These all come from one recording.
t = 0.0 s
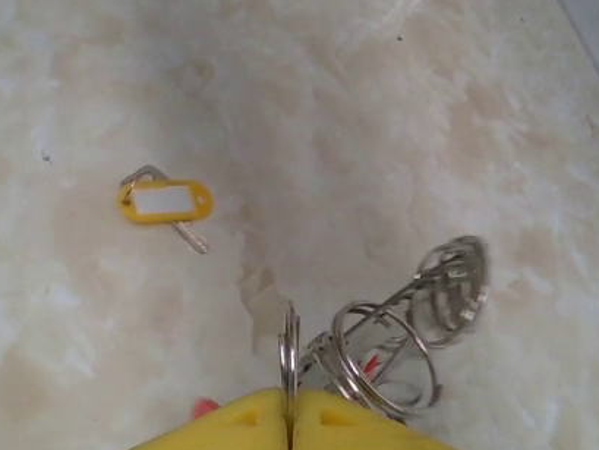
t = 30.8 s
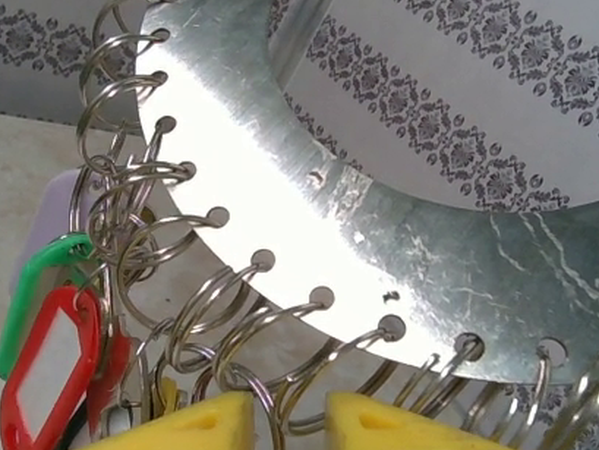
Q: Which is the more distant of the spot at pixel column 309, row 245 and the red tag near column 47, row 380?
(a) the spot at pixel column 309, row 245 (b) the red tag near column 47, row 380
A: (b) the red tag near column 47, row 380
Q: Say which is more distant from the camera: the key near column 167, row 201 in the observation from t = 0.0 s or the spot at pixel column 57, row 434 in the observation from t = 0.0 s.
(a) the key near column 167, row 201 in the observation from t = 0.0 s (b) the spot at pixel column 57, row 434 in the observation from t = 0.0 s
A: (a) the key near column 167, row 201 in the observation from t = 0.0 s
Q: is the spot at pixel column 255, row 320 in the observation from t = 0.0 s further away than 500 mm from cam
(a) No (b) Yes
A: (a) No
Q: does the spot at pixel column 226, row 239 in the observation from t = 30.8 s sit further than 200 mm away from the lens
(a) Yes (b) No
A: (b) No
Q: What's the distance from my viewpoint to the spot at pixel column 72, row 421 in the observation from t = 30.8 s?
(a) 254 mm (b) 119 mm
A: (b) 119 mm
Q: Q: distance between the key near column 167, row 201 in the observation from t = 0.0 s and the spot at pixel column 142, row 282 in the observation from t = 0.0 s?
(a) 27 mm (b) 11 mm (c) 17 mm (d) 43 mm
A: (d) 43 mm
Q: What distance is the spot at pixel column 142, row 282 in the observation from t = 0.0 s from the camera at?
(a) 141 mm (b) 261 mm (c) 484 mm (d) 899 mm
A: (b) 261 mm
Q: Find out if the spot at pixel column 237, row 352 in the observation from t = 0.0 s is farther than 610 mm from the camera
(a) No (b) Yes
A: (a) No
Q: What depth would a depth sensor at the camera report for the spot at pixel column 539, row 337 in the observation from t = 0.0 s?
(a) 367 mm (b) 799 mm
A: (a) 367 mm
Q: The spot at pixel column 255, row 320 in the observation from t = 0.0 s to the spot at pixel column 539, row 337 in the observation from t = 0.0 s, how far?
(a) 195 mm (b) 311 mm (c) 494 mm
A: (a) 195 mm
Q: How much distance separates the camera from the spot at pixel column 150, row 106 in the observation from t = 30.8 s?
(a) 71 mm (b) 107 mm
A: (b) 107 mm
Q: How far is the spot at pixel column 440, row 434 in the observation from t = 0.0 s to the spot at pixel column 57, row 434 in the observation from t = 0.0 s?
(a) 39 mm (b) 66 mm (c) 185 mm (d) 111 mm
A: (c) 185 mm
